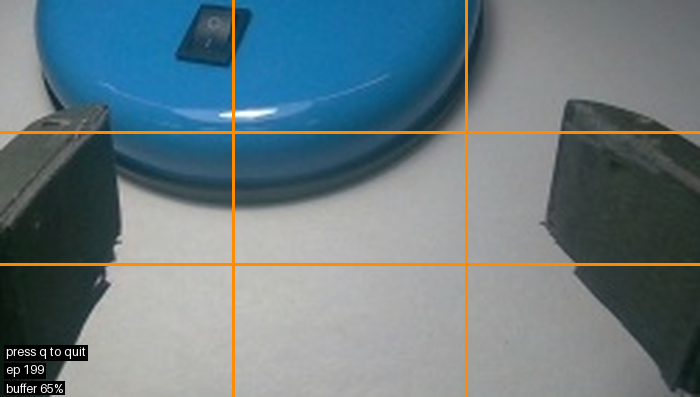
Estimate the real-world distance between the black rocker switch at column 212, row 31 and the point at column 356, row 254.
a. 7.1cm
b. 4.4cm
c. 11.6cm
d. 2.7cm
a
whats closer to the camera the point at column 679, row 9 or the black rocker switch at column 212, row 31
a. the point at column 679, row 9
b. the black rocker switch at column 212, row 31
b
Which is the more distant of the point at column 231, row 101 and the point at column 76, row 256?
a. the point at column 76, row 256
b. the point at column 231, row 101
b
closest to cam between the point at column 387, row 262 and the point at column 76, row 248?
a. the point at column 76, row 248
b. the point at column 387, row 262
a
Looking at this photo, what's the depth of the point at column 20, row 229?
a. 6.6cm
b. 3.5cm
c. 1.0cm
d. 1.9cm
a
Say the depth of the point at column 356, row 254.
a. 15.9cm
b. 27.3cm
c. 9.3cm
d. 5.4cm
a
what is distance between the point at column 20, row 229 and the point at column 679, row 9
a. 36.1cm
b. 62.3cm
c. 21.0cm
c
